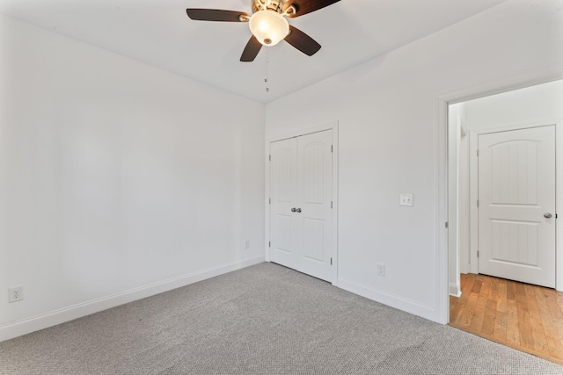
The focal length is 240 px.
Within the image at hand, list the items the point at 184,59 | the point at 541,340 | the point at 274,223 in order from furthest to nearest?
the point at 274,223 → the point at 184,59 → the point at 541,340

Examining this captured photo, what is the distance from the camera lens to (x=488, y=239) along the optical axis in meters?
3.35

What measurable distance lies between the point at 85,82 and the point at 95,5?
770mm

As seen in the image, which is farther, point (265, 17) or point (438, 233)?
point (438, 233)

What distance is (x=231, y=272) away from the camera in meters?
3.44

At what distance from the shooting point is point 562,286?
2799 mm

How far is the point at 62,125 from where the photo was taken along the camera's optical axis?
221 centimetres

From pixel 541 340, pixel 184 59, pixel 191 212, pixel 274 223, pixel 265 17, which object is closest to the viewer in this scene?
pixel 265 17

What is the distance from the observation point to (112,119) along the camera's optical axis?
2.49 m

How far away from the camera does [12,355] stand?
176cm

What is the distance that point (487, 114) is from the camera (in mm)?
3326

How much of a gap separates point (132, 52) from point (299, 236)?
2.99m

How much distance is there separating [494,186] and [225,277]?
394cm

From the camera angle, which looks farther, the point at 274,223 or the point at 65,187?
the point at 274,223

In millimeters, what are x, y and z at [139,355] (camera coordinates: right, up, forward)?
(-1053, -1246, 1758)

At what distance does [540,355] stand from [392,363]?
1.12 metres

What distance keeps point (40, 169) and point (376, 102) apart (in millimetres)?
3326

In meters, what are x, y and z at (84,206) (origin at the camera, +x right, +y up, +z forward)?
(-1.94, -0.19, 2.32)

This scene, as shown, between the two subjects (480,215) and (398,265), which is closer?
(398,265)

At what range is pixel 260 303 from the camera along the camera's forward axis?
254 cm

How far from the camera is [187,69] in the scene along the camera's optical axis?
287cm

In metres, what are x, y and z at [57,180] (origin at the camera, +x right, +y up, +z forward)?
(-2.07, 0.06, 2.19)

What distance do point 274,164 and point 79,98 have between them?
8.07ft
